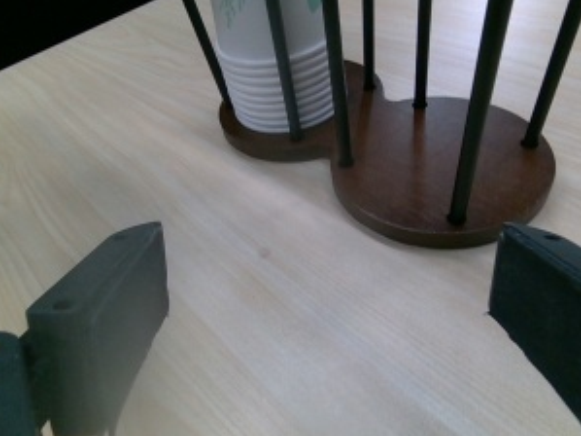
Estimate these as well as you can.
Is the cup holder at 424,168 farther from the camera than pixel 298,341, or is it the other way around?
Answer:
The cup holder at 424,168 is the farther one.
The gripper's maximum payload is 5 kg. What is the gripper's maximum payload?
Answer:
The gripper's maximum payload is 5 kg.
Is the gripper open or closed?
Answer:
The gripper is open.
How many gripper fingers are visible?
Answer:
Two
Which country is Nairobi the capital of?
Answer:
Kenya
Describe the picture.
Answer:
A dark wooden holder with black rods stands on a light wood-grain surface, with a stack of white cups in one section and the other section empty, seen between two dark gripper fingers.
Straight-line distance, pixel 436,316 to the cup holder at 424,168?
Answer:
Around 3 inches, point to point.
